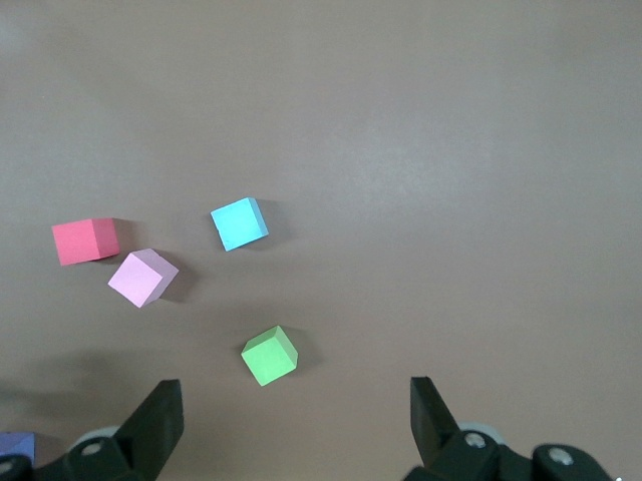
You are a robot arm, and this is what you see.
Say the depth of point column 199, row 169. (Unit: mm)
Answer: Roughly 610 millimeters
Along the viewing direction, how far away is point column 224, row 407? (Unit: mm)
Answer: Roughly 645 millimeters
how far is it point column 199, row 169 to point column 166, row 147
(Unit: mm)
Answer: Roughly 62 millimeters
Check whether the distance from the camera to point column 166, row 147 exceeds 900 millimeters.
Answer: Nope
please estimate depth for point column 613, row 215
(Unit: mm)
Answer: Roughly 611 millimeters
